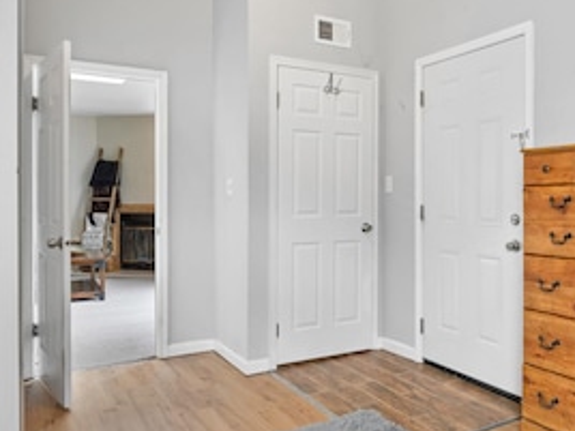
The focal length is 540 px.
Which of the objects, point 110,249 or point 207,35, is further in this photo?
point 110,249

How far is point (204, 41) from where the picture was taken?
4278 millimetres

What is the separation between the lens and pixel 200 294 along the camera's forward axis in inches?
170

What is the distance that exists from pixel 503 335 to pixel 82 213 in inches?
299

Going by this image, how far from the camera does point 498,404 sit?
2.99 meters

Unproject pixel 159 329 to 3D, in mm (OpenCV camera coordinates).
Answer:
(-888, 828, 4176)

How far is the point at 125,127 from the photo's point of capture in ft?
31.0

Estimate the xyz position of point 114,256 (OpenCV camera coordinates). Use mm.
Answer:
(-2596, 623, 9014)

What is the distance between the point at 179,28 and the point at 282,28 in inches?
34.7

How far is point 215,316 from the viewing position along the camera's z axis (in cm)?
434

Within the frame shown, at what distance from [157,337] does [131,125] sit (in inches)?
233

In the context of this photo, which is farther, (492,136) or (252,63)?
(252,63)

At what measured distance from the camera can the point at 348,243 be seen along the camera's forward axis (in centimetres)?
406

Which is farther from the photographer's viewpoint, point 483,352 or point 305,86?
point 305,86

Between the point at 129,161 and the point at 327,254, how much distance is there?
6.20 metres

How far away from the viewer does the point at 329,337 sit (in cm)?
399

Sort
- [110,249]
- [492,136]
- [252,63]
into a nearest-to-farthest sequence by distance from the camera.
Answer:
[492,136], [252,63], [110,249]

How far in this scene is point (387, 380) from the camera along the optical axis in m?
3.48

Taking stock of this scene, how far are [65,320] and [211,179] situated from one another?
5.06 ft

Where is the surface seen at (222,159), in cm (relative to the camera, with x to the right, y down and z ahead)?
(-46, -43, 422)

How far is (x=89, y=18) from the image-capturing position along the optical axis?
13.1 ft

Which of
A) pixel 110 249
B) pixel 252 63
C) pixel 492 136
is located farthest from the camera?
pixel 110 249

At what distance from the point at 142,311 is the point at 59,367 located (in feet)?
8.69
